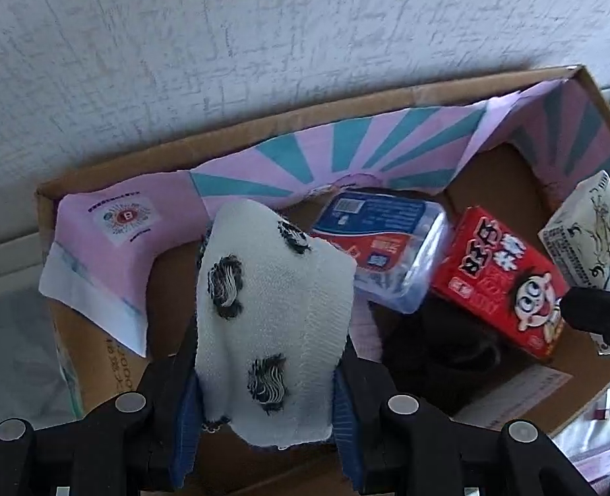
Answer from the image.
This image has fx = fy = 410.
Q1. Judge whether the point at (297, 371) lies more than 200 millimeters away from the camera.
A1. no

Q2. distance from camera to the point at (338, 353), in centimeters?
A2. 9.6

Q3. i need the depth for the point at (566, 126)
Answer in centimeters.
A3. 20.3

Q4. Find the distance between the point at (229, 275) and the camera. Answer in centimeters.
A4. 9.4

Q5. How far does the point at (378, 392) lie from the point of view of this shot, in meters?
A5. 0.085

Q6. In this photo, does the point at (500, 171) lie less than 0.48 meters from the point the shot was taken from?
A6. yes

